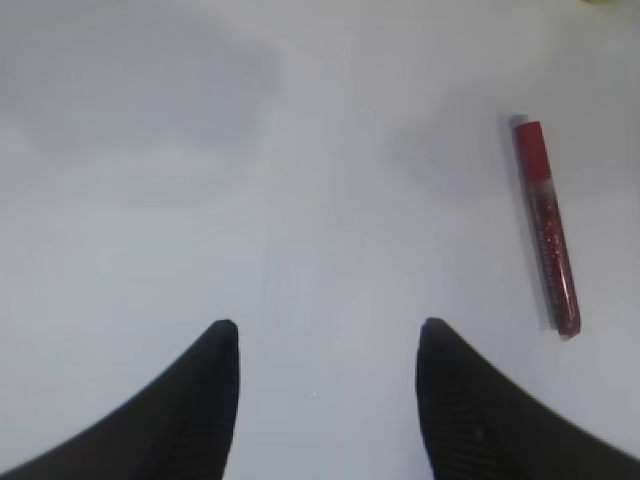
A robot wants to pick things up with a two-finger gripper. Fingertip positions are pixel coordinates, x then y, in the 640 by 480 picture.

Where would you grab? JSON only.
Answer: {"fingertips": [[514, 240], [572, 223]]}

